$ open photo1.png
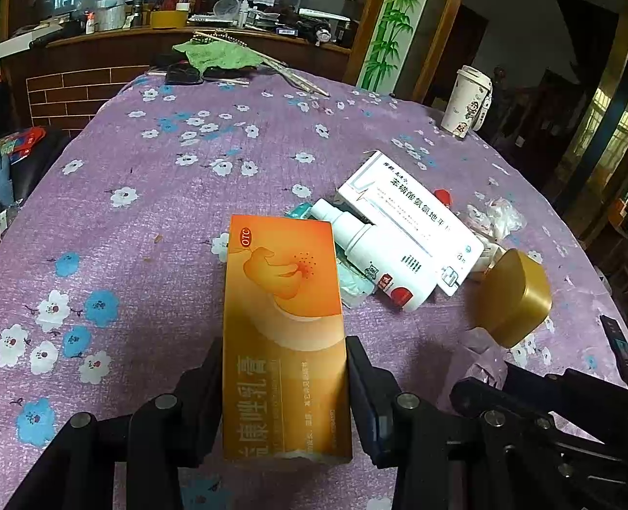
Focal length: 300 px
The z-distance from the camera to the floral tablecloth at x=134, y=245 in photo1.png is 177 mm.
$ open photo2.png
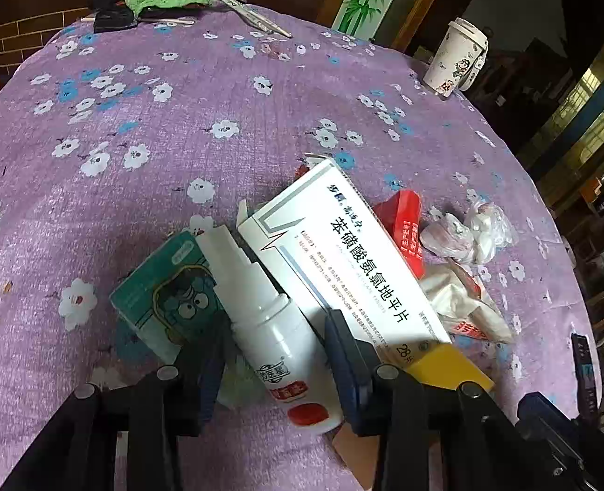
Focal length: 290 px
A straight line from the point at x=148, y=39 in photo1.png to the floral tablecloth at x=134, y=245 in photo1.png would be 768 mm long.
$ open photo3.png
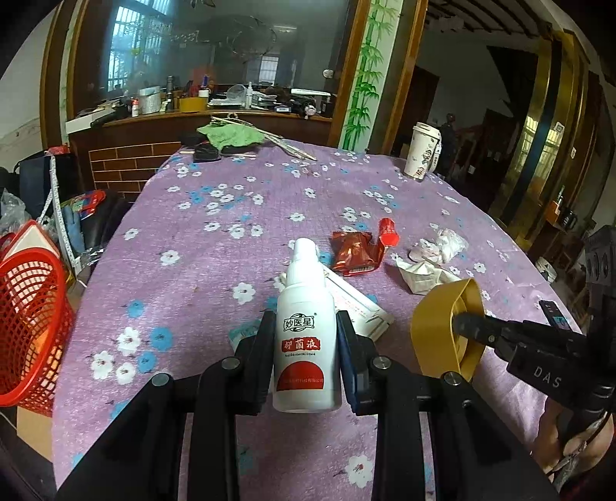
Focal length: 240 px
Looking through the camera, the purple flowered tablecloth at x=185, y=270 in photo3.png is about 236 mm away.
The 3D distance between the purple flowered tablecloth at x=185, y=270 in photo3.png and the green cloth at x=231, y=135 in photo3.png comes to 427 mm.
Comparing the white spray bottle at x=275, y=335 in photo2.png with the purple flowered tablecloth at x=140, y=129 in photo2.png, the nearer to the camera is the white spray bottle.
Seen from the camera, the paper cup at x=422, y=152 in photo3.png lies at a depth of 618 mm.
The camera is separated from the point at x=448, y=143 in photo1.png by 574 mm.
